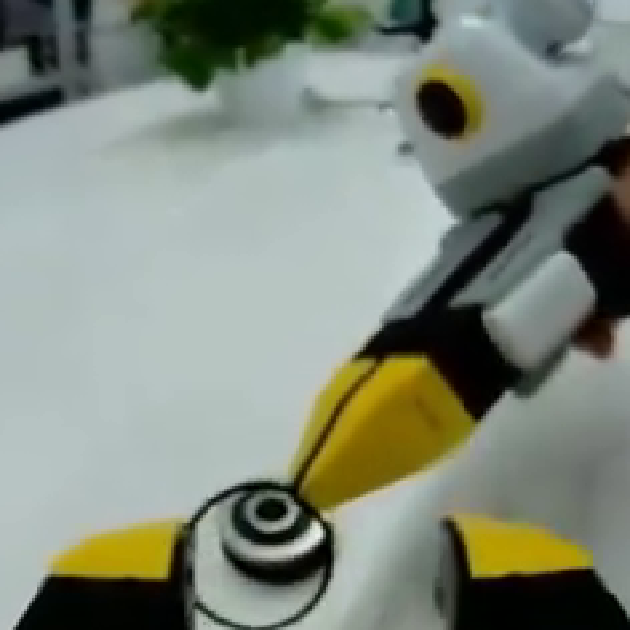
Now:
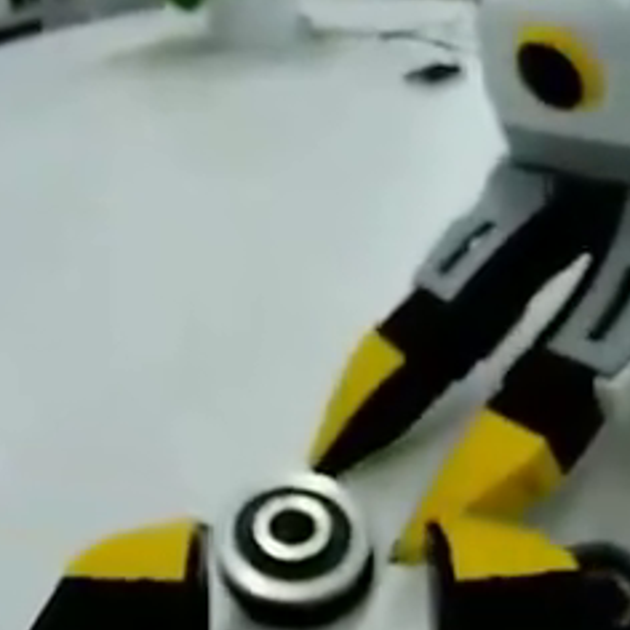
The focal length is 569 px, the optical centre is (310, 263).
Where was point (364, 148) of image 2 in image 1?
[354, 216]
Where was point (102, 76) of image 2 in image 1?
[124, 151]
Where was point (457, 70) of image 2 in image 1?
hidden
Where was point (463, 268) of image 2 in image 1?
moved
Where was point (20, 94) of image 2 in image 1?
[50, 169]
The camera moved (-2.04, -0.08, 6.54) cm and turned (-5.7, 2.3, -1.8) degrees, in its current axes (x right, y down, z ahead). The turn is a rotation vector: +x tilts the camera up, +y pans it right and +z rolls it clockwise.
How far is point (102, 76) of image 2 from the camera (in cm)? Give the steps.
Match in image 1: (124, 151)
Lens distortion: too large to triangulate
Depth by eye ~ 65.7 cm
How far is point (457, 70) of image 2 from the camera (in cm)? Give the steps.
Match in image 1: hidden, so can't triangulate
Depth by eye ~ 66.1 cm
